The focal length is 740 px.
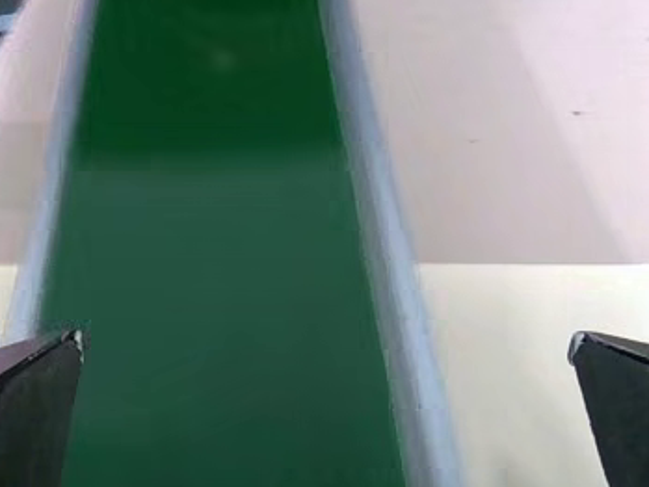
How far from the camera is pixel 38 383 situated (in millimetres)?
83

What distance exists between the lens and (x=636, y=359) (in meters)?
0.093

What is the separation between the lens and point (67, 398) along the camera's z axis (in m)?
0.094

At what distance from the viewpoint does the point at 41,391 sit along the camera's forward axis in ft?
0.275

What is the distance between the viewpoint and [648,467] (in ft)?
0.286
